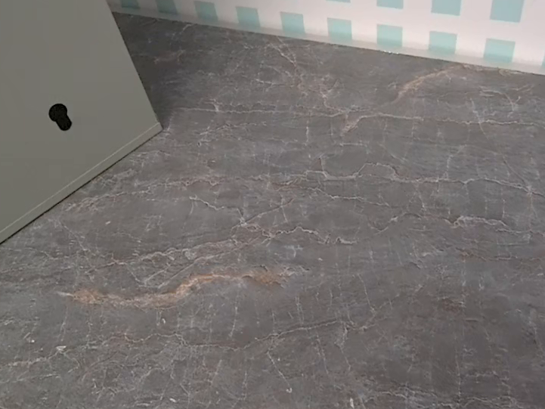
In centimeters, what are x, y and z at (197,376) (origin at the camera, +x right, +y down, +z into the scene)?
(-4.8, 10.7, 35.2)

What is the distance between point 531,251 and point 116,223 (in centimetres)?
33.4

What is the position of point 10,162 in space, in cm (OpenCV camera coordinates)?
(-20.4, -3.2, 42.6)

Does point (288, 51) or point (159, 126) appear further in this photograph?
point (288, 51)

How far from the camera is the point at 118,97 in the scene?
46.0cm

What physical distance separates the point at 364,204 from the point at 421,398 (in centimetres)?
15.1

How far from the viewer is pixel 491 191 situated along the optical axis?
397mm

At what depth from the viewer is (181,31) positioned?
0.62 m

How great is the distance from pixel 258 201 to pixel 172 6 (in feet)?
1.18

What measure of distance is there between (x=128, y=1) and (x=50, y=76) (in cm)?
34.0

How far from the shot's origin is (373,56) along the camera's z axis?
0.53 m

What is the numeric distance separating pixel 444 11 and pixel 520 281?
29.3 cm

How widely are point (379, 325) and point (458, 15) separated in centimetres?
33.0

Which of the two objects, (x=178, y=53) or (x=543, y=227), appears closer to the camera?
(x=543, y=227)

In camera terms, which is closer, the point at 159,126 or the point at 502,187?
the point at 502,187

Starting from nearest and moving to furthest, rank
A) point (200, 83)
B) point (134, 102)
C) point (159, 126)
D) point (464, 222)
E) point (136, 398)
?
1. point (136, 398)
2. point (464, 222)
3. point (134, 102)
4. point (159, 126)
5. point (200, 83)

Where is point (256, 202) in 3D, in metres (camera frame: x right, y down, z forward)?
(-0.011, -0.003, 0.434)

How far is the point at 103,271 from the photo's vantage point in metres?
0.42

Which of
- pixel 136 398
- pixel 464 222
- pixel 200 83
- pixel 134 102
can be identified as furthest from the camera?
pixel 200 83

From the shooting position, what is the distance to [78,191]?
18.90 inches

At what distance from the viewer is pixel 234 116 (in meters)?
0.51

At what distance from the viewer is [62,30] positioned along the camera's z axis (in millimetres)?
400

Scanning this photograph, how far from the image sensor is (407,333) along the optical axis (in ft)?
1.12
